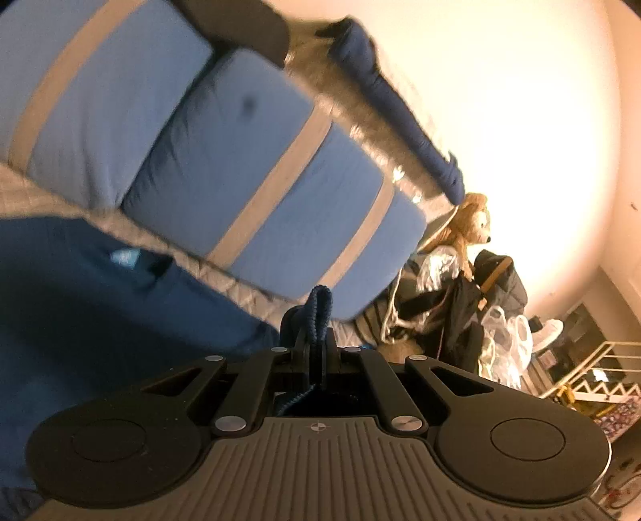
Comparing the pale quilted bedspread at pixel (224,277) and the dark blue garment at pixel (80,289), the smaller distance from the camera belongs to the dark blue garment.
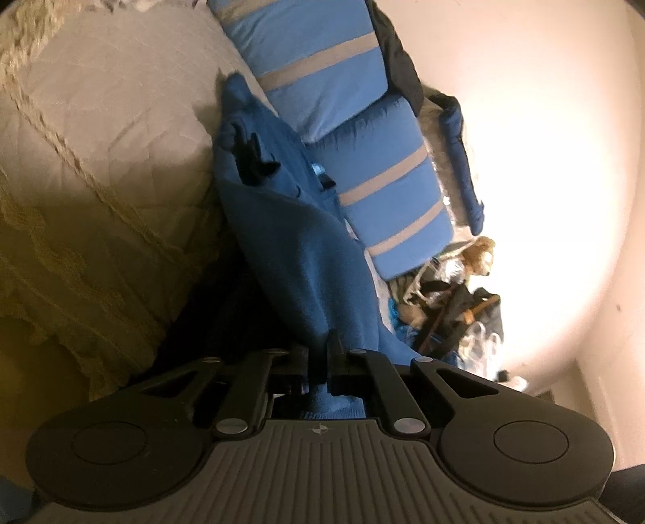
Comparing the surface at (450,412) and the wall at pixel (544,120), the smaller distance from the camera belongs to the surface at (450,412).
